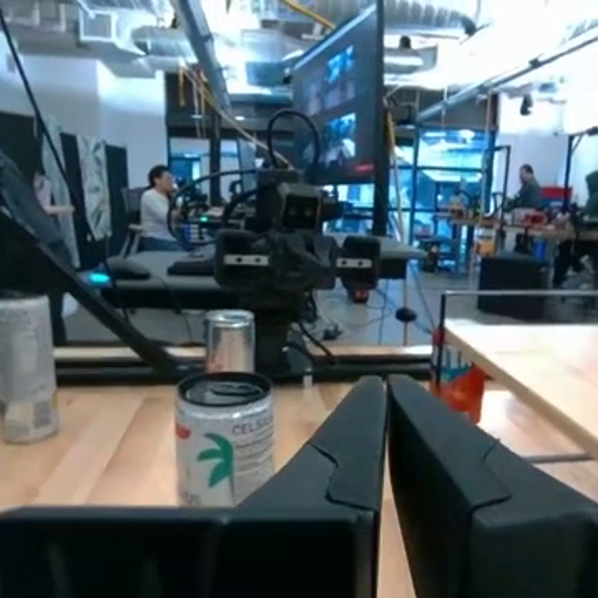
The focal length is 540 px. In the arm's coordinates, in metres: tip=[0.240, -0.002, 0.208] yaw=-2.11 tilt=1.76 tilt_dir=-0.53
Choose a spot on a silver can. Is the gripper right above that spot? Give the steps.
Silver can: pixel (226, 422)
Where the gripper would land: below the picture
Error right in the picture: about -0.066 m
Error up in the picture: about 0.168 m
Picture right, in the arm's axes = (cos(yaw), sin(yaw)) = (cos(-2.11), sin(-2.11)) = (-0.513, -0.858)
Picture up, in the arm's axes = (-sin(yaw), cos(yaw)) = (0.858, -0.513)
Move = error right * picture right + error up * picture up = -0.066 * (-0.513, -0.858) + 0.168 * (0.858, -0.513) = (0.178, -0.030) m
Goal = tip + move = (0.240, -0.002) + (0.178, -0.030) = (0.418, -0.032) m
Length of the move = sqrt(0.178^2 + (-0.030)^2) = 0.181 m
Lined up (within 0.02 m)? 0.181 >= 0.02, so no
